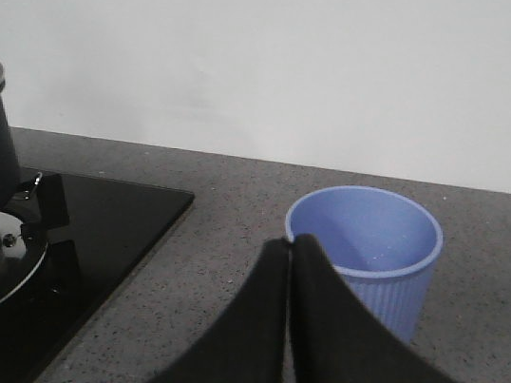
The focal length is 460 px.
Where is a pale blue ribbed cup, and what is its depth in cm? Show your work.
Position in the image: (380, 239)
Endpoints: (319, 190), (426, 287)
Apparent size = sqrt((426 - 319)**2 + (287 - 190)**2) = 144 px
Real size ~ 8.1 cm
Distance = focal length * real size / apparent size = 460 * 8.1 / 144 = 25.9 cm
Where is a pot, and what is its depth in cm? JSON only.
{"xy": [2, 176], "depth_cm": 32.8}
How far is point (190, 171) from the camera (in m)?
0.53
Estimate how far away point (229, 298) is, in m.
0.34
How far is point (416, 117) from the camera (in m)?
0.49
